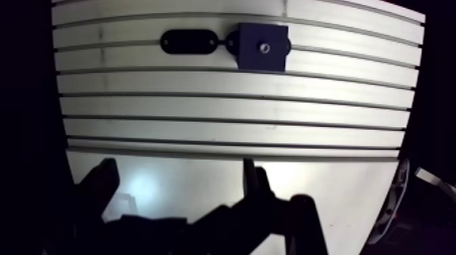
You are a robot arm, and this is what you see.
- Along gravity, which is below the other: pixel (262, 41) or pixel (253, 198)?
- Pixel (262, 41)
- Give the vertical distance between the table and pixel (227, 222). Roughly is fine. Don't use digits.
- Forty centimetres
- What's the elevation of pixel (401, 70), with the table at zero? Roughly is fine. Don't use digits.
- Zero centimetres
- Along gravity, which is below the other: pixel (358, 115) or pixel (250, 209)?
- Pixel (358, 115)
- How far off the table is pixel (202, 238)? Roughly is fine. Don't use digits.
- Forty-one centimetres
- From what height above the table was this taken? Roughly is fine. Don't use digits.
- Forty-eight centimetres
